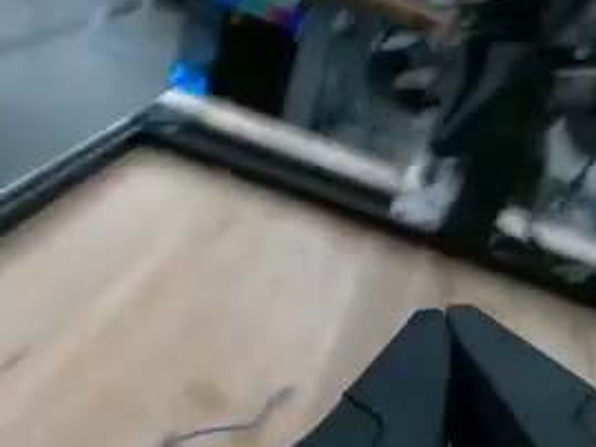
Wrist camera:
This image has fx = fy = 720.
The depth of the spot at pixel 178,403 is 483 mm.
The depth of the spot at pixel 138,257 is 614 mm.
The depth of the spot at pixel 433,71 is 495 mm.
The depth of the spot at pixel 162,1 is 3867 mm.
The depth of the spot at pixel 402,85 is 509 mm.
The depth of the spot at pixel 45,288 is 554 mm.
